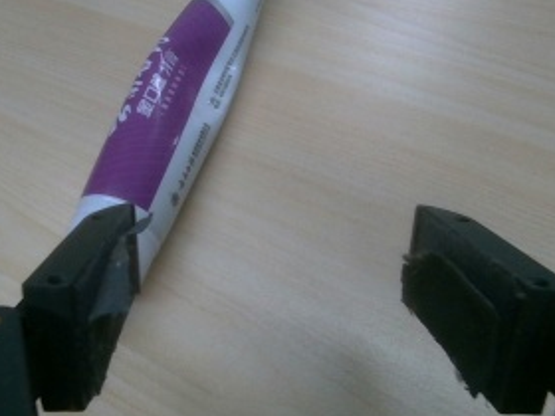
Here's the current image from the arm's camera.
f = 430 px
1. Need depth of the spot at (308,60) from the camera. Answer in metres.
around 0.205 m
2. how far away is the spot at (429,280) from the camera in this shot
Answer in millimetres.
around 93 mm
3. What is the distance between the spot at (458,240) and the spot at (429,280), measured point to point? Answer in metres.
around 0.012 m
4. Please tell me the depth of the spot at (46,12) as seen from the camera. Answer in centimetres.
around 22.3 cm
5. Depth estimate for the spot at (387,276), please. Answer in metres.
around 0.149 m
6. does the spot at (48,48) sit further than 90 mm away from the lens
yes
